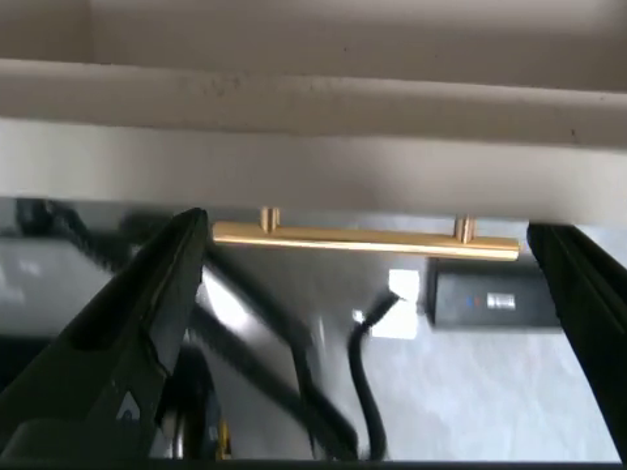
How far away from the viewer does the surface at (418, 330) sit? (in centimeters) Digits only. 71.3
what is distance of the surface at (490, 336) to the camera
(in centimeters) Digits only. 71.2
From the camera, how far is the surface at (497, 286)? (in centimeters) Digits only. 68.1
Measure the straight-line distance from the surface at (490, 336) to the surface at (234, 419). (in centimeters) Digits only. 46.3
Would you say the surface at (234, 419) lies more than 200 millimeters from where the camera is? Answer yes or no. Yes
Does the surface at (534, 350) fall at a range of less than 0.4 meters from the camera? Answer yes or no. No
